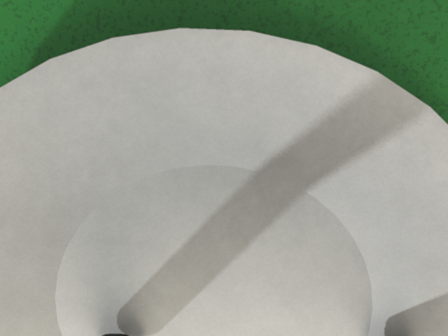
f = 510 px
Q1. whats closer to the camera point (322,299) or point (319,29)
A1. point (319,29)

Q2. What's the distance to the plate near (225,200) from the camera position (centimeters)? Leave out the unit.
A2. 13.3

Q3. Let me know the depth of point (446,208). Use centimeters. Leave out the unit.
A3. 11.8

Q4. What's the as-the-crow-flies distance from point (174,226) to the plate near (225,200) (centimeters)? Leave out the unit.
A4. 1.6

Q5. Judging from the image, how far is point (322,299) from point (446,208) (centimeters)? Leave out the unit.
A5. 4.4

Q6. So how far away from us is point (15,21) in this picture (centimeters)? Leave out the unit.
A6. 12.4

